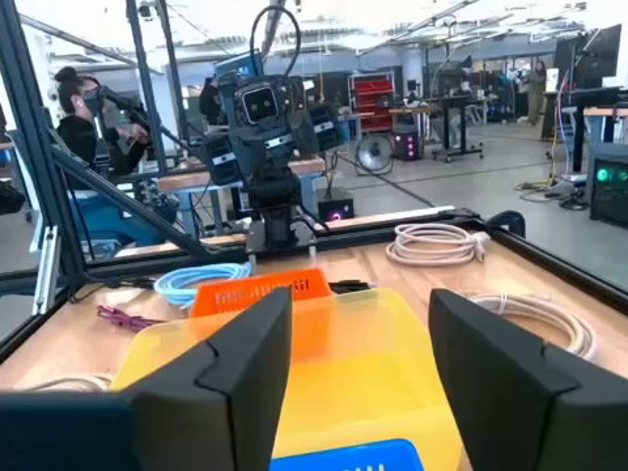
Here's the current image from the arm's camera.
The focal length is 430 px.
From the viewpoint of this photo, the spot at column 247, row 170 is 23 in away.
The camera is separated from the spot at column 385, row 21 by 191 in.
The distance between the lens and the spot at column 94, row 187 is 28 in.
